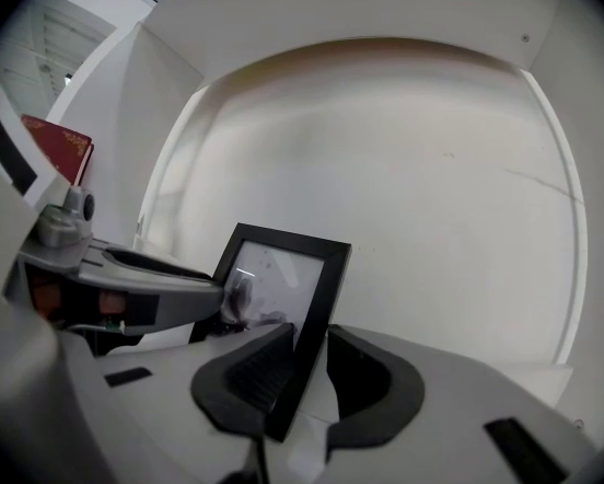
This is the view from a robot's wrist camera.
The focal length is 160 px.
the spot at pixel (359, 271) range from camera (inches): 6.0
measured depth of the spot at pixel (314, 145) (inches): 8.1
the spot at pixel (256, 209) camera depth (inches): 8.9
the spot at pixel (302, 313) observed depth (inches): 4.7
the spot at pixel (359, 271) ↔ the spot at pixel (256, 209) distance (inches): 6.2
